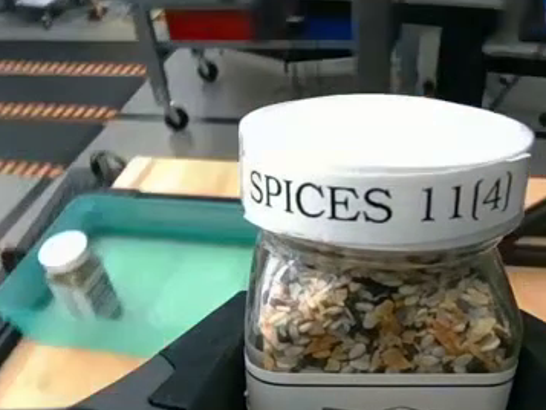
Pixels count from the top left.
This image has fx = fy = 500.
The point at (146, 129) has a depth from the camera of 2.62 m.
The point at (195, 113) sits 2.68 m from the camera.
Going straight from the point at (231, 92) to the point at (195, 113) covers 0.27 m.
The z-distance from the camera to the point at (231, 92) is 2.82 m.
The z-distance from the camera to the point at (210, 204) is 0.61 m.
